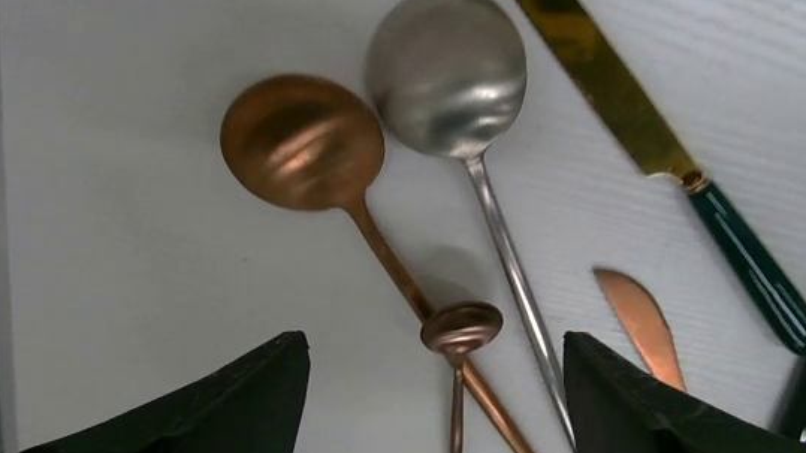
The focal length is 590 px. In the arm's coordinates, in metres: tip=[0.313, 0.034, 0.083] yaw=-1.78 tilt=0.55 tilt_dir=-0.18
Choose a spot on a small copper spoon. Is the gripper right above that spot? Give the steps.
Small copper spoon: pixel (462, 328)
Spot straight below the gripper: (442, 261)
Offset right in the picture ~ 0.007 m
Offset up in the picture ~ -0.018 m
Picture right, in the arm's axes = (cos(yaw), sin(yaw)) = (cos(-1.78), sin(-1.78)) = (-0.208, -0.978)
Picture up, in the arm's axes = (-sin(yaw), cos(yaw)) = (0.978, -0.208)
Move = offset right * picture right + offset up * picture up = 0.007 * (-0.208, -0.978) + (-0.018) * (0.978, -0.208) = (-0.019, -0.003) m
New position = tip + move = (0.313, 0.034) + (-0.019, -0.003) = (0.294, 0.031) m
Distance to move = sqrt((-0.019)**2 + (-0.003)**2) = 0.019 m
Lined up (within 0.02 m)? 0.019 < 0.02, so yes
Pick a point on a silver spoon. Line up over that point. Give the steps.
Silver spoon: pixel (447, 69)
Spot straight below the gripper: (442, 261)
Offset right in the picture ~ 0.003 m
Offset up in the picture ~ 0.066 m
Picture right, in the arm's axes = (cos(yaw), sin(yaw)) = (cos(-1.78), sin(-1.78)) = (-0.208, -0.978)
Picture up, in the arm's axes = (-sin(yaw), cos(yaw)) = (0.978, -0.208)
Move = offset right * picture right + offset up * picture up = 0.003 * (-0.208, -0.978) + 0.066 * (0.978, -0.208) = (0.064, -0.017) m
New position = tip + move = (0.313, 0.034) + (0.064, -0.017) = (0.377, 0.017) m
Distance to move = sqrt(0.064**2 + (-0.017)**2) = 0.066 m
Lined up already (within 0.02 m)? 0.066 >= 0.02, so no
